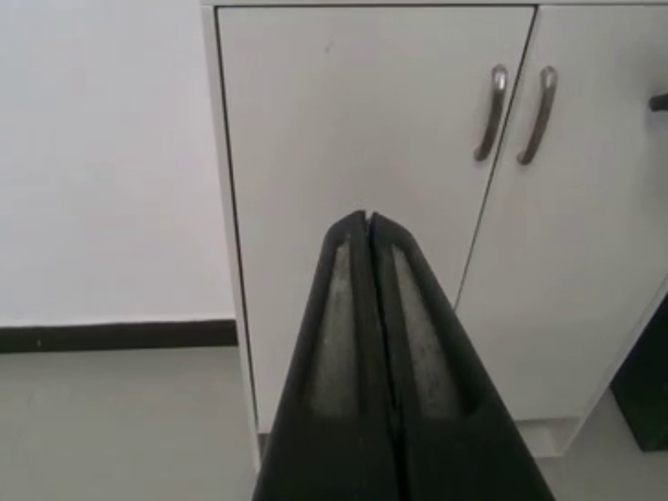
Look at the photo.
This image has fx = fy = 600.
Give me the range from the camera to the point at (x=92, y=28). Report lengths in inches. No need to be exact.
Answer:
About 28 in.
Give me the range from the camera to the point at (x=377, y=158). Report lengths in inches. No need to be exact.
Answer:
About 22 in.
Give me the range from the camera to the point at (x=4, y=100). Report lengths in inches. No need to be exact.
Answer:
About 30 in.
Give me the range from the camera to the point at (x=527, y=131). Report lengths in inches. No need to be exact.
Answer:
About 22 in.
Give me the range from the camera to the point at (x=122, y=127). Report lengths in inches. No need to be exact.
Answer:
About 32 in.
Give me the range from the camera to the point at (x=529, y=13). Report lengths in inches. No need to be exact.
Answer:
About 19 in.
